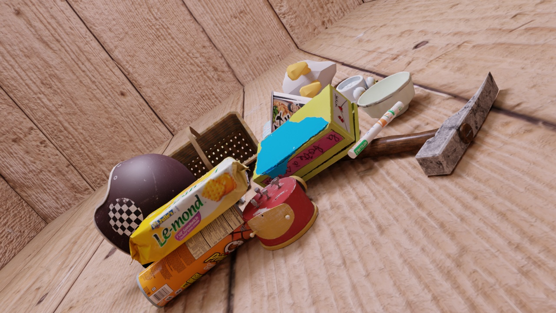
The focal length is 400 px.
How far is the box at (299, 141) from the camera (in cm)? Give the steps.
Edge pixels: (259, 184), (355, 104)
Real size parallel to the image plane: about 24.4 cm
Size in the image = sqrt((355 - 259)^2 + (184 - 104)^2) = 125 px
Depth = focal length * real size / size in the image = 400 * 24.4 / 125 = 78.1 cm
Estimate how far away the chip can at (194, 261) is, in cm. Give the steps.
Edge pixels: (143, 295), (242, 218)
Real size parallel to the image plane: about 22.8 cm
Size in the image = sqrt((242 - 143)^2 + (295 - 218)^2) = 125 px
Depth = focal length * real size / size in the image = 400 * 22.8 / 125 = 73.0 cm
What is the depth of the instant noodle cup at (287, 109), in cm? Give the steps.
Edge pixels: (271, 98), (311, 98)
Real size parallel to the image plane: about 10.1 cm
Size in the image = 311 - 271 = 40 px
Depth = focal length * real size / size in the image = 400 * 10.1 / 40 = 101.0 cm
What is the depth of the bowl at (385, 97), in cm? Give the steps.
Edge pixels: (357, 105), (411, 78)
Real size parallel to the image plane: about 12.3 cm
Size in the image = sqrt((411 - 357)^2 + (105 - 78)^2) = 60 px
Depth = focal length * real size / size in the image = 400 * 12.3 / 60 = 82.0 cm
